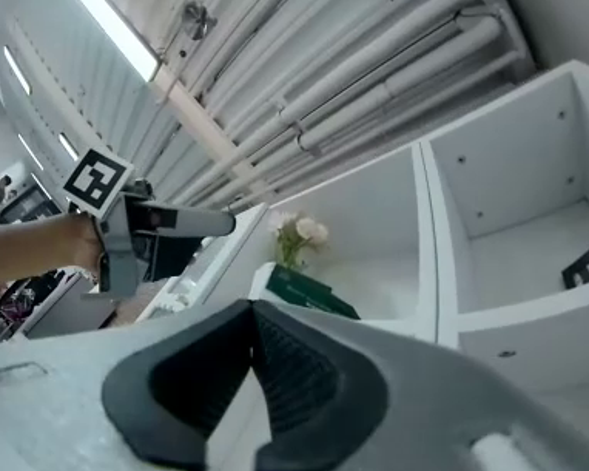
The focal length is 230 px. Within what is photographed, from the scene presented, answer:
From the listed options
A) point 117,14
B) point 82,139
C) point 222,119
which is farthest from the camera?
point 82,139

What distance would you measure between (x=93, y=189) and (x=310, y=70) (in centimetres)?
145.2

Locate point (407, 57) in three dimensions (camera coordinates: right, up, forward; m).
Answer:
(0.625, 0.858, 0.938)

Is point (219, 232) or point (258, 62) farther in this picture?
point (258, 62)

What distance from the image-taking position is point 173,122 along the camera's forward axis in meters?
1.934

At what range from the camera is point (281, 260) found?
520mm

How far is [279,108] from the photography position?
1080 mm

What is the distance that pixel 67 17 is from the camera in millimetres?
1125

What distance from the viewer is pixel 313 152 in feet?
3.990

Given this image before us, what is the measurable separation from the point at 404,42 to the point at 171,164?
2648mm

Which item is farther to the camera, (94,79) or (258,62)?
(94,79)

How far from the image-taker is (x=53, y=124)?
2489mm

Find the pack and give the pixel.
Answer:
(307, 291)

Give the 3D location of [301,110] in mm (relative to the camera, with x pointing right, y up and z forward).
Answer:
(49, 596, 1020)

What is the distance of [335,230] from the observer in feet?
1.931

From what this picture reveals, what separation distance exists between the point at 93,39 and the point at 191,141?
67.58 inches

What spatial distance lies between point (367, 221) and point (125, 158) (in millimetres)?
3637

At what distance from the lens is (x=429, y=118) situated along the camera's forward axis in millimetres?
936
